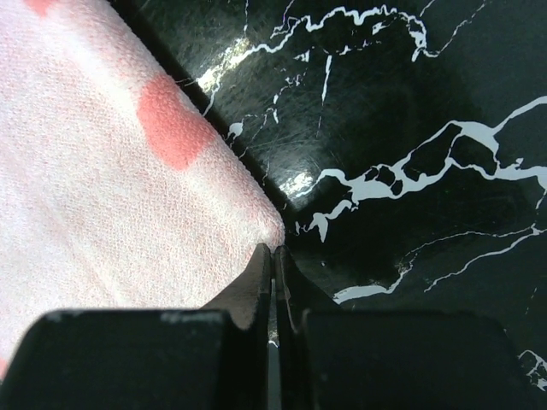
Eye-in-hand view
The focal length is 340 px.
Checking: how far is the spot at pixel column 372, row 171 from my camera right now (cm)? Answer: approx. 13.9 cm
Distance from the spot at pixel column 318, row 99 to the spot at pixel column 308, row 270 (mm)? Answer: approx. 77 mm
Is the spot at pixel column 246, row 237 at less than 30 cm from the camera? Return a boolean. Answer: true
